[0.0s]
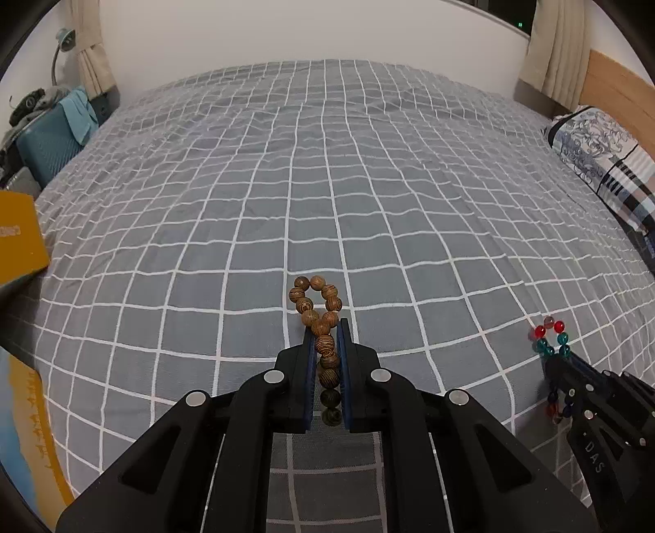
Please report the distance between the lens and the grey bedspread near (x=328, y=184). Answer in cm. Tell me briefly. 28.9 centimetres.
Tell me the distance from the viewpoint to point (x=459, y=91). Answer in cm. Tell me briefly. It's roughly 59.3 centimetres from the lens.
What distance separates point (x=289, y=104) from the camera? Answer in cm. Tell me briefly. The camera is 50.3 centimetres from point (x=289, y=104).
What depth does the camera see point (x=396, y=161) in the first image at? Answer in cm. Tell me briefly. Around 34.1 centimetres.
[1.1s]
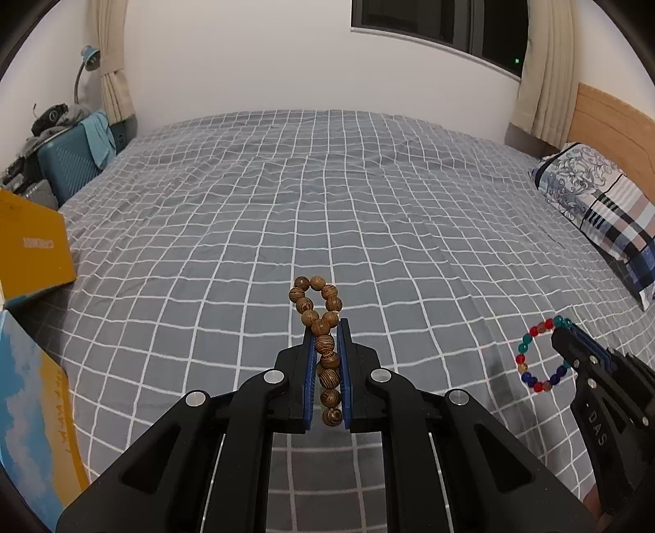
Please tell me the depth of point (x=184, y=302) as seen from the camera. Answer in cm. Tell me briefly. It's about 25.2 centimetres away.
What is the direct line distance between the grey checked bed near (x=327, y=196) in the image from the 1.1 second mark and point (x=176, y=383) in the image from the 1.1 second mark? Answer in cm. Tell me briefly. Somewhere around 40.3 centimetres.
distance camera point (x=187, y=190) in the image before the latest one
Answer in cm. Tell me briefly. I'd estimate 28.6 centimetres.
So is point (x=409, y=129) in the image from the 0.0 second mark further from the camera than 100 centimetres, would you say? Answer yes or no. no
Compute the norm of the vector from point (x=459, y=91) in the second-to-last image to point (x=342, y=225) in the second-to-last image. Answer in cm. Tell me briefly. Looks like 78.1 centimetres.
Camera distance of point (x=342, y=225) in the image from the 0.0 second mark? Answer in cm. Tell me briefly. Somewhere near 24.0 centimetres.
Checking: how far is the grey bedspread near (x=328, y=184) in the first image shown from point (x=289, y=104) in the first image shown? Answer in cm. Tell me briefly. Somewhere around 37.4 centimetres.
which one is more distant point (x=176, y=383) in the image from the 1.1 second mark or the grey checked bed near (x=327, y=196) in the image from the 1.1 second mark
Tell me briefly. The grey checked bed near (x=327, y=196) in the image from the 1.1 second mark is farther.
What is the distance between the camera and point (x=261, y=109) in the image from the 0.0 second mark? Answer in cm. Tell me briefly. About 48.6 centimetres.
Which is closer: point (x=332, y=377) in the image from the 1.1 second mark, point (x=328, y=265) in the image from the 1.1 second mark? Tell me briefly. It looks like point (x=332, y=377) in the image from the 1.1 second mark is nearer.
